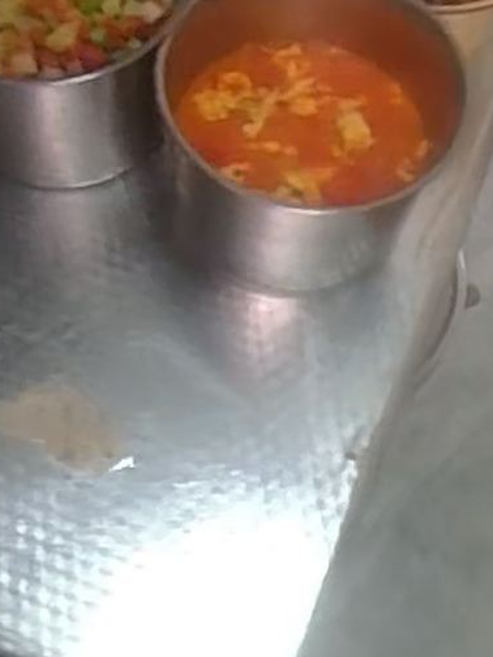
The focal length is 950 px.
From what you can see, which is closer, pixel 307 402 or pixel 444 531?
pixel 307 402

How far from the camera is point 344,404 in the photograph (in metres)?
0.563

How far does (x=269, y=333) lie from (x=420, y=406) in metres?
0.806

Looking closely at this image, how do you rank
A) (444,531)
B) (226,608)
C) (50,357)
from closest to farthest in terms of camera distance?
(226,608) → (50,357) → (444,531)

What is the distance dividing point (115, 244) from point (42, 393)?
11.2 centimetres

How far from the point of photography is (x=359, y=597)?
126.2cm

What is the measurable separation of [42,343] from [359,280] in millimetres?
200

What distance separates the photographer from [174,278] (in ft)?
1.975

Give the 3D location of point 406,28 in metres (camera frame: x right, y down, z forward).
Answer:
(0.096, -0.181, 0.595)

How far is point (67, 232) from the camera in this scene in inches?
23.95

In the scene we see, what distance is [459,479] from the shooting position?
1.320 metres

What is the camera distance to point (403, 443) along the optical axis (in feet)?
4.352

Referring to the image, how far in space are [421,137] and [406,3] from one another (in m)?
0.077

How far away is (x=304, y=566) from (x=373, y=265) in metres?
0.197

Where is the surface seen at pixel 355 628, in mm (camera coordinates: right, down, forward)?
(146, 405, 1247)

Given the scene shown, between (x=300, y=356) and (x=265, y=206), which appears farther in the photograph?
(x=300, y=356)

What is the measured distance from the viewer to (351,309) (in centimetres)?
59.1

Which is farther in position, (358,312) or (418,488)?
(418,488)

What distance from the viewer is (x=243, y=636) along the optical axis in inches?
19.95

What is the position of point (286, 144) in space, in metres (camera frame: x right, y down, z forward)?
(0.024, -0.111, 0.585)

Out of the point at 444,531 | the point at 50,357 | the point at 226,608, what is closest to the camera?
the point at 226,608

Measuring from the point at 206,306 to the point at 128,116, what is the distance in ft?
0.412

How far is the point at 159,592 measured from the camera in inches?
20.29
